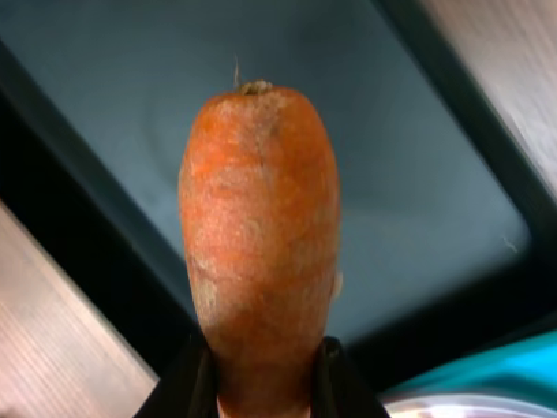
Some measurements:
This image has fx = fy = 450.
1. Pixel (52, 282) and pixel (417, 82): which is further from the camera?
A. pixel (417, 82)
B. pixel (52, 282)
B
